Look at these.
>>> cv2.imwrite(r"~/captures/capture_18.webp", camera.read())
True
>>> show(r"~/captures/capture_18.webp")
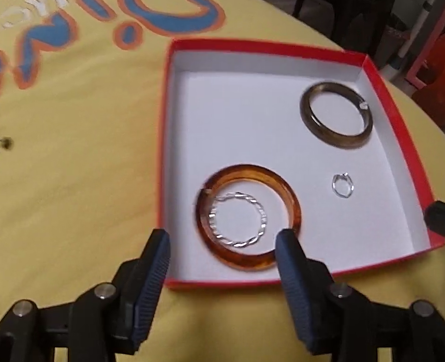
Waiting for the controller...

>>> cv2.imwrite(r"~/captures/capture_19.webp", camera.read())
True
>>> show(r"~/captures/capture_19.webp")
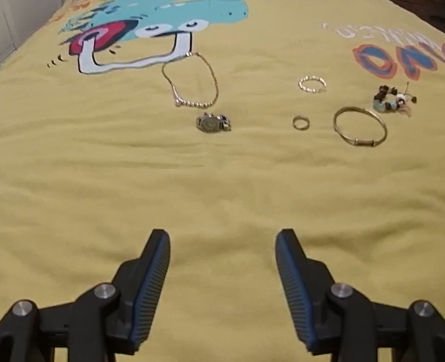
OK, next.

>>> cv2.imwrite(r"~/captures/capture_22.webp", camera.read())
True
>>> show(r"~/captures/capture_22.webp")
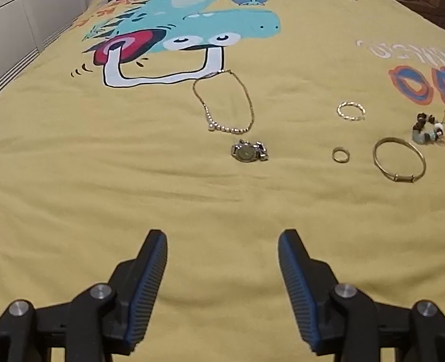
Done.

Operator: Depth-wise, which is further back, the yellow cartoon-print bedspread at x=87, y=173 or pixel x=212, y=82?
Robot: Pixel x=212, y=82 lies farther out.
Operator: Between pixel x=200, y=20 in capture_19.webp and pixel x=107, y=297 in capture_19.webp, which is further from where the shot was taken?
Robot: I'd go with pixel x=200, y=20 in capture_19.webp.
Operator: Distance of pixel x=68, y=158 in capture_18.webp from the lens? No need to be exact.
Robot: About 8 in.
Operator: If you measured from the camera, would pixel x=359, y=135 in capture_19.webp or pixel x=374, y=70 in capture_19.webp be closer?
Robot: Pixel x=359, y=135 in capture_19.webp, it seems.
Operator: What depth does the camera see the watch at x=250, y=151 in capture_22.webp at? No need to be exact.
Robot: The watch at x=250, y=151 in capture_22.webp sits about 13 in away.
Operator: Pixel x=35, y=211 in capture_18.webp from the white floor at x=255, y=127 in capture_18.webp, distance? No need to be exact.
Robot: It comes to 7 in.
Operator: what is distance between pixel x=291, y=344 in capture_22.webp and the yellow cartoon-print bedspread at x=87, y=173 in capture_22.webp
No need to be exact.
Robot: About 12 in.
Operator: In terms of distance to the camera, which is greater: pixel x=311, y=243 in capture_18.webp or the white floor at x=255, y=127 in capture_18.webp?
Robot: That's the white floor at x=255, y=127 in capture_18.webp.
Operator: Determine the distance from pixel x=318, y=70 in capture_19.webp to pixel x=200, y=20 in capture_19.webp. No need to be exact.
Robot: I'd say 12 in.
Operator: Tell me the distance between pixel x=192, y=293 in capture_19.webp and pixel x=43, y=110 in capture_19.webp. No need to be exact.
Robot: It's about 15 in.
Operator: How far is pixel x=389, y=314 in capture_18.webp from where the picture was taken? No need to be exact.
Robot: Approximately 3 in.
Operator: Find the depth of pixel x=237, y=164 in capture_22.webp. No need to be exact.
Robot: It's roughly 12 in from the lens.
